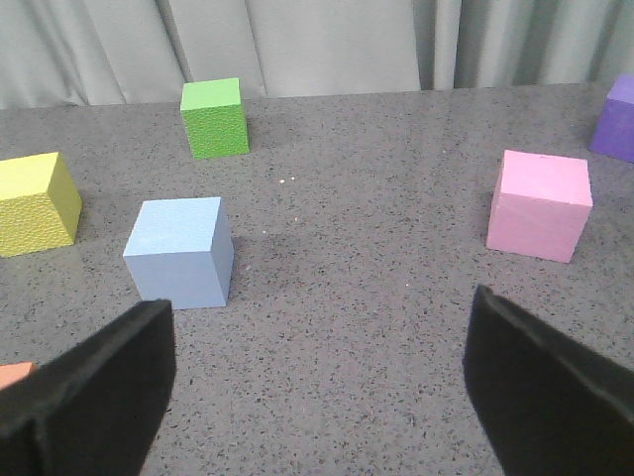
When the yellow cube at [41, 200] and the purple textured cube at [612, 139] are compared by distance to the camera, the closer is the yellow cube.
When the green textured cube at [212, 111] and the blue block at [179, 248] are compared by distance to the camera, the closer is the blue block.
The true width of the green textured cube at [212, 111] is 62 mm.
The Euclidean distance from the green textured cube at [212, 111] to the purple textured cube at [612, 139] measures 398 mm.
